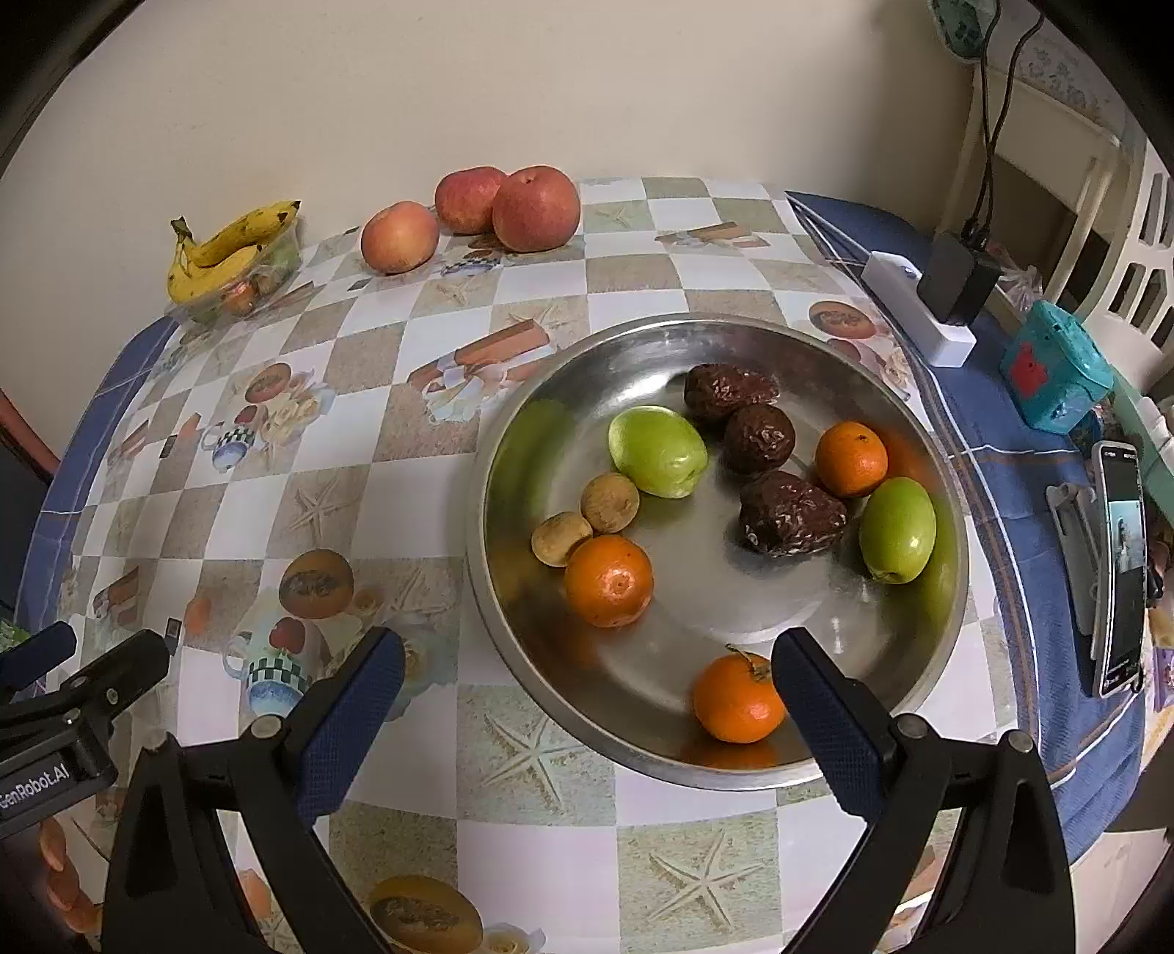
Operator: Quick check: is the small orange at (609, 571) more than 0.05 metres wide? (Y/N)
Robot: N.
Operator: Toward the shiny silver metal bowl at (613, 687) in the image: is the green fruit at (654, 445) moved up or down?
Robot: Down.
Operator: I'm curious, is the green fruit at (654, 445) wider than 0.1 metres? (Y/N)
Robot: N.
Operator: the spot where the small orange at (609, 571) is: what camera-relative move (left/right, up/down, forward/back) gets the shiny silver metal bowl at (613, 687) there?
Robot: 0.002 metres to the left, 0.048 metres up and 0.000 metres forward.
